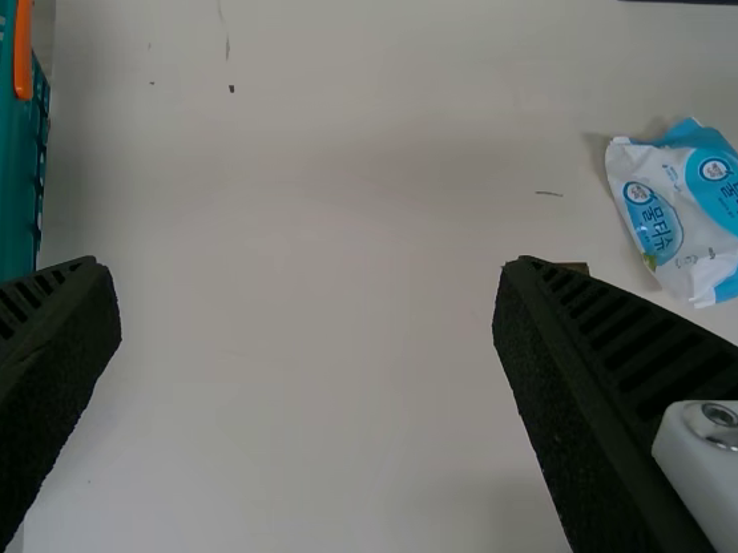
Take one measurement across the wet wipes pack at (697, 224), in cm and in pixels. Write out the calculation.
Actual size ≈ 14.0 cm
Endpoints: (672, 128), (717, 302)
Size in the image = √((717 - 672)² + (302 - 128)²) = 180 px
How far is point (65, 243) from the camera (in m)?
0.338
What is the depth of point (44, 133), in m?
0.351
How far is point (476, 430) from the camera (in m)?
0.341
